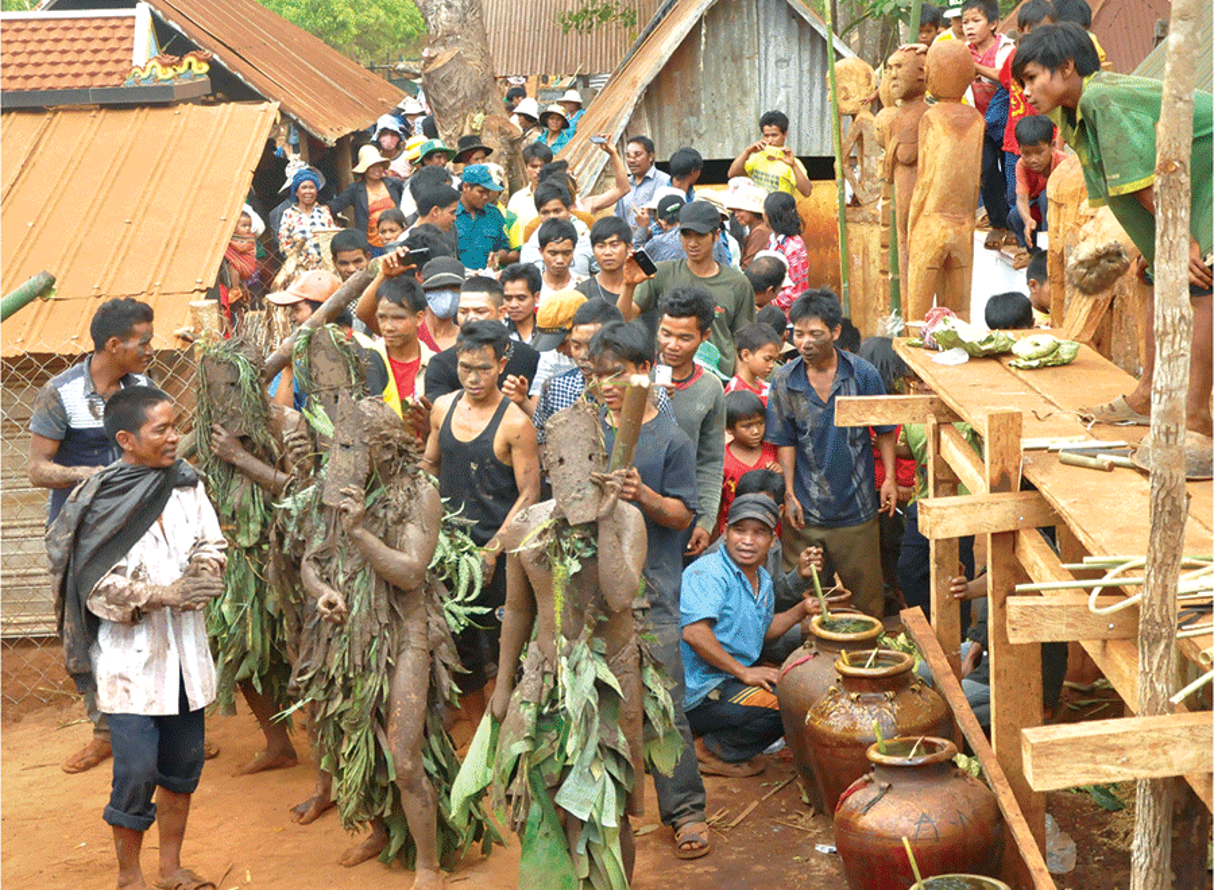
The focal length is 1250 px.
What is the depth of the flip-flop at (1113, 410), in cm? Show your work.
Opposite edges: (1079, 416), (1148, 416)
True size ≈ 24.4 cm
Apparent size = 1148 - 1079 = 69 px
Distance = focal length · true size / apparent size = 1250 · 24.4 / 69 = 442.0 cm
